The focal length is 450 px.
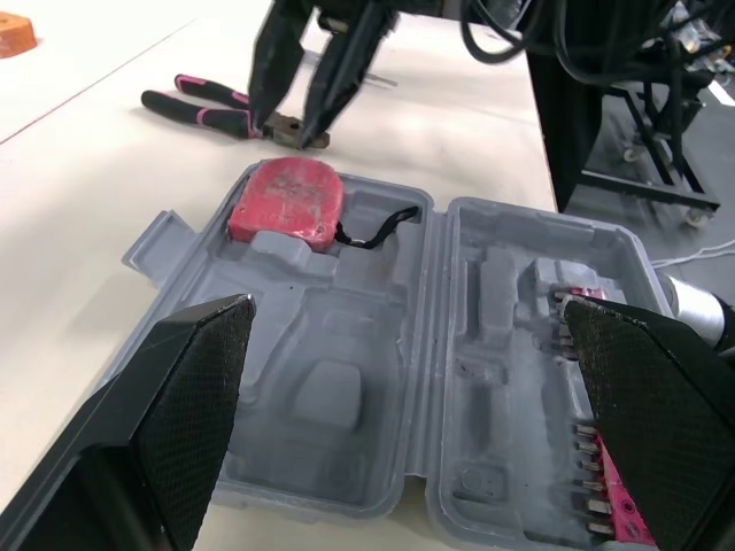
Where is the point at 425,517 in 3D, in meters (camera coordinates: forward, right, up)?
(0.174, 0.022, -0.094)

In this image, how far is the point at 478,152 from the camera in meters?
0.38

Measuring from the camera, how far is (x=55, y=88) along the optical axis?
0.36m

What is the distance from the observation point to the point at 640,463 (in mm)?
74

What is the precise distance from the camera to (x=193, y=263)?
22.3 cm

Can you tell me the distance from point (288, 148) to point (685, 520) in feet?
1.06

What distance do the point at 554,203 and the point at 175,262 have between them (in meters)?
0.27

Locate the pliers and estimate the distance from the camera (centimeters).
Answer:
(232, 121), 33.3 centimeters

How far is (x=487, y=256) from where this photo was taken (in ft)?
0.83

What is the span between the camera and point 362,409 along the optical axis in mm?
193

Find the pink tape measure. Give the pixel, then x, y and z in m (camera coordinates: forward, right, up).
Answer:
(287, 198), at (0.261, -0.046, 0.044)

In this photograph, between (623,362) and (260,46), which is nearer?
(623,362)

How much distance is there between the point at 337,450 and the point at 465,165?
0.26 meters

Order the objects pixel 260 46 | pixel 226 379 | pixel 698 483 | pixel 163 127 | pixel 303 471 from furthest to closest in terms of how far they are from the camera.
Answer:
1. pixel 163 127
2. pixel 260 46
3. pixel 303 471
4. pixel 226 379
5. pixel 698 483

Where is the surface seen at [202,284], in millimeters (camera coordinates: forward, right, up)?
(226, -82, -5)

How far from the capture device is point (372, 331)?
0.734 feet

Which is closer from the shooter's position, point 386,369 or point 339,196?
point 386,369

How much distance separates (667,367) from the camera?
2.71 inches

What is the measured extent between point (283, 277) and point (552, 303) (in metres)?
0.14
